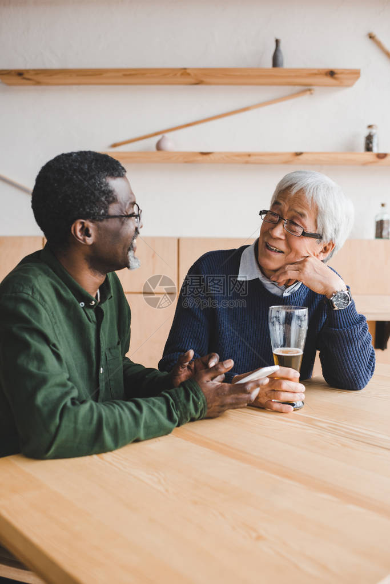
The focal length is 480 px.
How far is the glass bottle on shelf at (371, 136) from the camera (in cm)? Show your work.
Edge pixels: (371, 124), (370, 152)
True span ≈ 19.0 cm
Apparent span = sqrt((371 - 370)^2 + (152 - 124)^2) = 28 px
Depth = focal length * true span / apparent span = 480 * 19.0 / 28 = 325.7 cm
